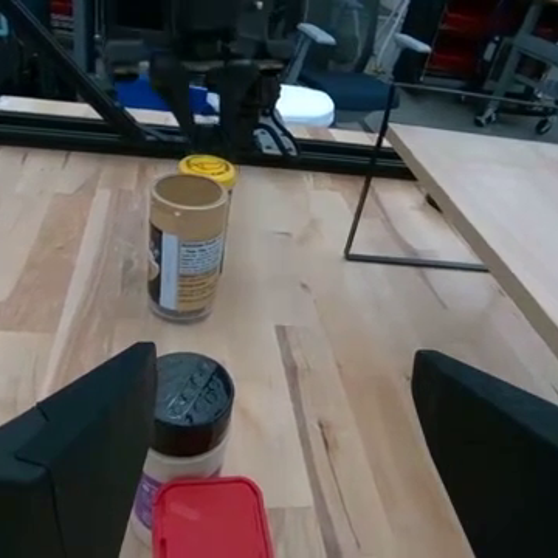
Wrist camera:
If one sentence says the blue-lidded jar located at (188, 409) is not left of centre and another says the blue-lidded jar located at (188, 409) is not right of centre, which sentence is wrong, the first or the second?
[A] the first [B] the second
A
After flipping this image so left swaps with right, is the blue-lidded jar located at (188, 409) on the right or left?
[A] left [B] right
B
